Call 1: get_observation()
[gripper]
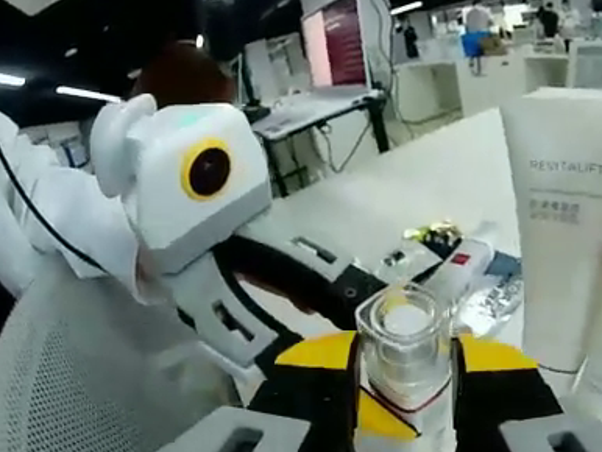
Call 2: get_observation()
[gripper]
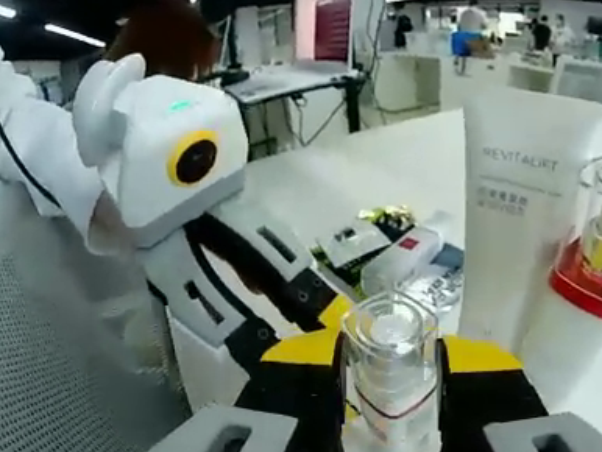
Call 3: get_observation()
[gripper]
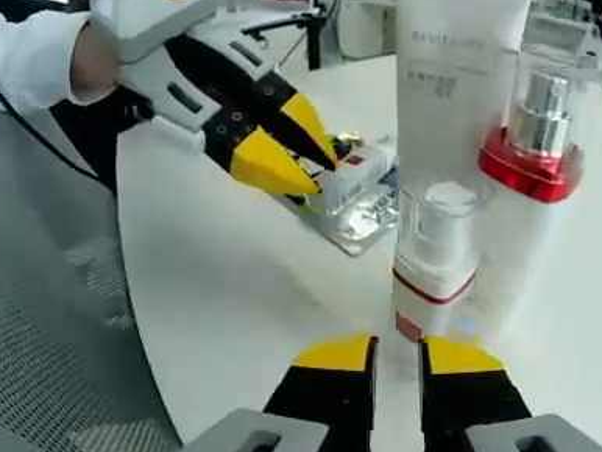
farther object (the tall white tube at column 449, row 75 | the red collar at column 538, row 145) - the tall white tube
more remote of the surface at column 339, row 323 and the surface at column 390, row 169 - the surface at column 390, row 169
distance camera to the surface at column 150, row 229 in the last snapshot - 31.1 centimeters
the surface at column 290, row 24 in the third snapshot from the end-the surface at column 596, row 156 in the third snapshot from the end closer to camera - the surface at column 596, row 156 in the third snapshot from the end
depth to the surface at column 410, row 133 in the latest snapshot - 14.2 centimeters
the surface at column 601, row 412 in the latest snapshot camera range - 11.1 centimeters
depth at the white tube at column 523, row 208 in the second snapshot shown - 11.1 centimeters
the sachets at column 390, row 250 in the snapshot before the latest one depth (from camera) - 27.9 centimeters
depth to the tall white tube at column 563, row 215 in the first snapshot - 10.2 centimeters
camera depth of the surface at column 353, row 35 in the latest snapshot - 323.8 centimeters
